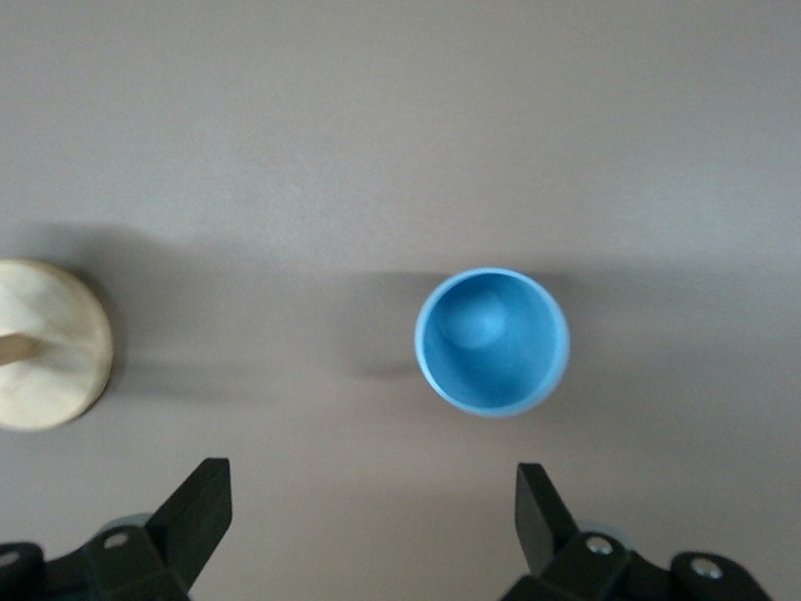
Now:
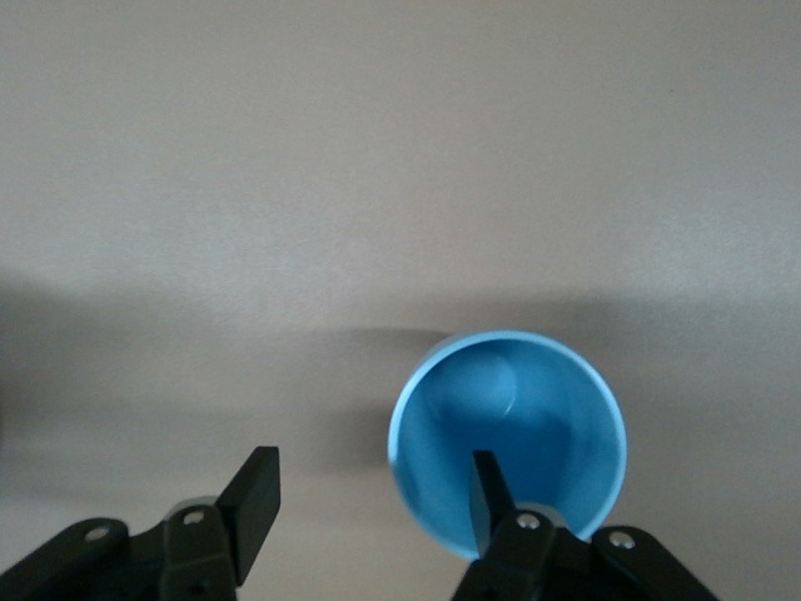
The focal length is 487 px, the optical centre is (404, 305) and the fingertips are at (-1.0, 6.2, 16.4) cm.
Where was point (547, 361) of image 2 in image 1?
[523, 294]
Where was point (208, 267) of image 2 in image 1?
[276, 226]
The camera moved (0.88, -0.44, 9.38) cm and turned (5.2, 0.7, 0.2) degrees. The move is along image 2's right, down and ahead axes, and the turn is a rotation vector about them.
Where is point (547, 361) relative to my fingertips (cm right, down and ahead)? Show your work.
In image 1: (523, 294)
Lens distortion: small
Without the rotation = (523, 294) rotated by (-5.2, -0.7, -0.2) degrees = (517, 338)
Shift in x = 517 − 547 = -30 px
Pixels from centre = 517 − 404 = 113 px
Depth = (focal length × move right − pixels from centre × move ahead) ÷ shift = (487 × 0.88 − 113 × 9.38) ÷ (-30) = (428.56 − 1059.94) ÷ (-30) = -631.38 ÷ (-30) = 21.0 cm
Right of the camera = (x − centre x) × depth ÷ focal length = (547 − 404) × 21.0 ÷ 487 = 6.2 cm
Down from the camera = (y − centre y) × depth ÷ focal length = (361 − 305) × 21.0 ÷ 487 = 2.4 cm
From the fingertips = (right, down, depth) − fingertips = (6.2, 2.4, 21.0) − (-1.0, 6.2, 16.4) = (7.2, -3.8, 4.6) cm
Between the fingers? no
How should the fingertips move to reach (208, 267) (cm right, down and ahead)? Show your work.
In image 1: (276, 226)
Lens distortion: small
Without the rotation = (276, 226) rotated by (-5.2, -0.7, -0.2) degrees = (271, 271)
Shift in x = 271 − 208 = 63 px
Pixels from centre = 271 − 404 = -133 px
Depth = (focal length × move right − pixels from centre × move ahead) ÷ shift = (487 × 0.88 − (-133) × 9.38) ÷ 63 = (428.56 − (-1247.54)) ÷ 63 = 1676.1 ÷ 63 = 26.6 cm
Right of the camera = (x − centre x) × depth ÷ focal length = (208 − 404) × 26.6 ÷ 487 = -10.7 cm
Down from the camera = (y − centre y) × depth ÷ focal length = (267 − 305) × 26.6 ÷ 487 = -2.1 cm
From the fingertips = (right, down, depth) − fingertips = (-10.7, -2.1, 26.6) − (-1.0, 6.2, 16.4) = (-9.7, -8.3, 10.2) cm
Between the fingers? no
